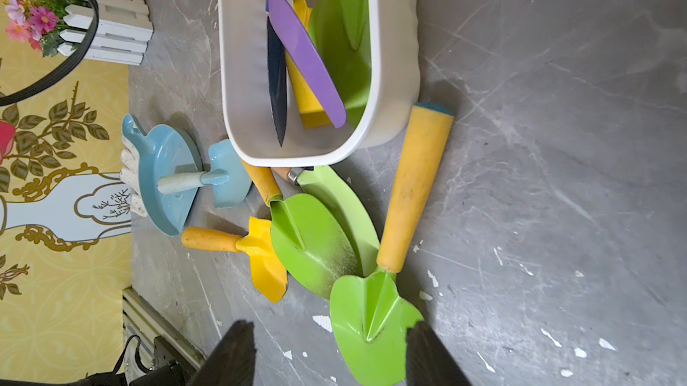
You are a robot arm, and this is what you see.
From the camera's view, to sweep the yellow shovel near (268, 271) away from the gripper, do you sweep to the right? no
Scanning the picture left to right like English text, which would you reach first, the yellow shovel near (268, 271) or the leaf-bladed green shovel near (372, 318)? the yellow shovel
